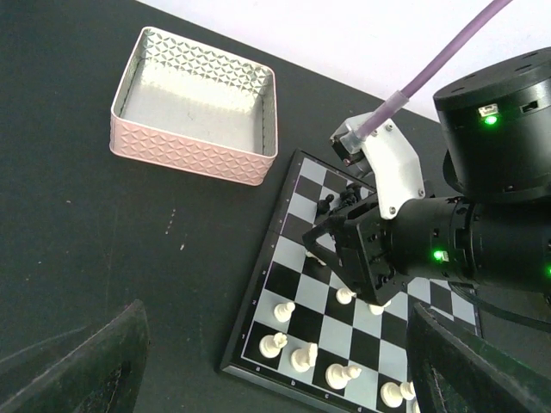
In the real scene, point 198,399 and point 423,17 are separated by 62.9 centimeters, point to point.
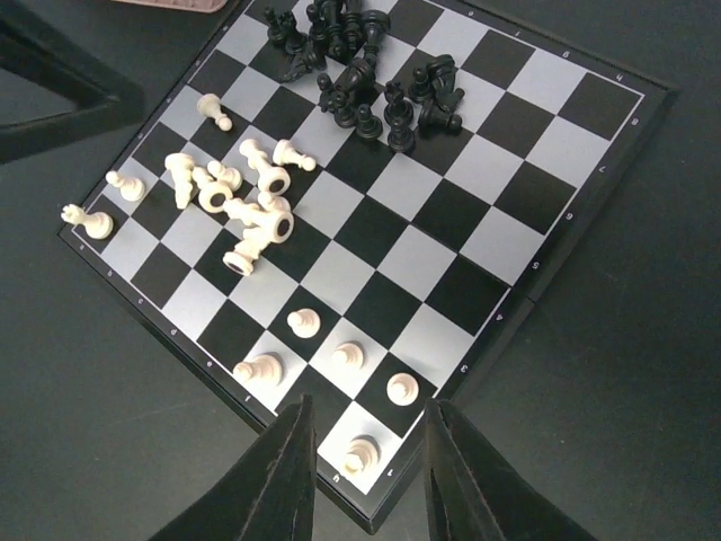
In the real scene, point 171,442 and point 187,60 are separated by 27.0 centimeters, point to point.
